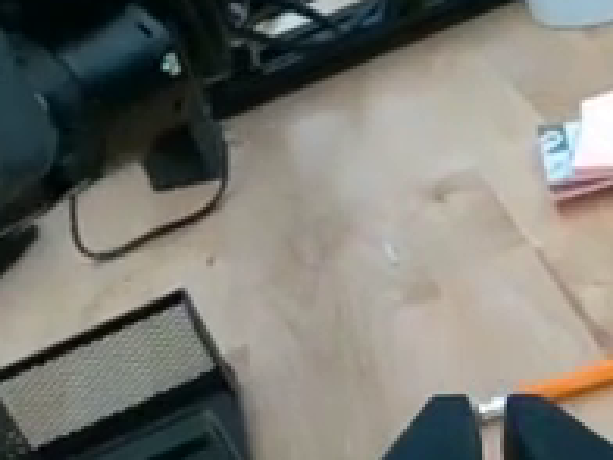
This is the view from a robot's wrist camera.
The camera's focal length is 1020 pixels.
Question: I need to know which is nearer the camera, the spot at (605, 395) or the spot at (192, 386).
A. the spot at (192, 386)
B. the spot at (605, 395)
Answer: B. the spot at (605, 395)

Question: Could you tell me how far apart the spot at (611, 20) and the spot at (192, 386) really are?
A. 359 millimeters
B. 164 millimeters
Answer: A. 359 millimeters

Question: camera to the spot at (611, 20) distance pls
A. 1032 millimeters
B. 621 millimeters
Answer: B. 621 millimeters

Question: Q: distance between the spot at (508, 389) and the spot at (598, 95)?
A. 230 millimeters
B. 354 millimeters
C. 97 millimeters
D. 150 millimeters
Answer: A. 230 millimeters

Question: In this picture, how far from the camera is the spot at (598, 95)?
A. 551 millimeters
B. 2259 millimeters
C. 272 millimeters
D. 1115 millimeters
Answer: A. 551 millimeters

